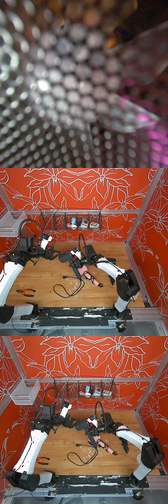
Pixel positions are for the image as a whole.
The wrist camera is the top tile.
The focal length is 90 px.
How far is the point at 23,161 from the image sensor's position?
7.4cm

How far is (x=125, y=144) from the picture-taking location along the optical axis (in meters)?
0.070

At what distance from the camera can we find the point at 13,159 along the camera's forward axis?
0.056m

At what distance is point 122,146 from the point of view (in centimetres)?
6.9

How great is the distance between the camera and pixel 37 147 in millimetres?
67

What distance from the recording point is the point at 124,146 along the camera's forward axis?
0.234 feet

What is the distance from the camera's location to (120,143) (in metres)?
0.070

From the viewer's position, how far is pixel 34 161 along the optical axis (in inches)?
2.65
